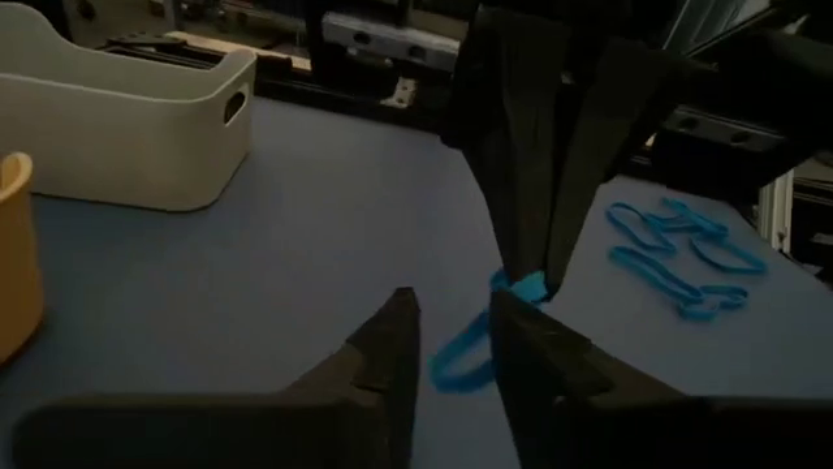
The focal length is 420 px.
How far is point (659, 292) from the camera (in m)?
0.32
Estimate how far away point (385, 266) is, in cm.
28.4
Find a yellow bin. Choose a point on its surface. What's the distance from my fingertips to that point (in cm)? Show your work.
Where the fingertips would meet: at (458, 312), depth ≈ 11.0 cm
Yellow bin: at (21, 287), depth ≈ 16.6 cm
Forward = object depth - fingertip depth = 16.6 - 11.0 = 5.6 cm
Right of the fingertips ≈ -16.8 cm
Down from the fingertips ≈ 0.0 cm
Total distance = √(forward² + right² + down²) = √(5.6² + (-16.8)² + 0.0²) = 17.7 cm
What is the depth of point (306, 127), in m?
0.44
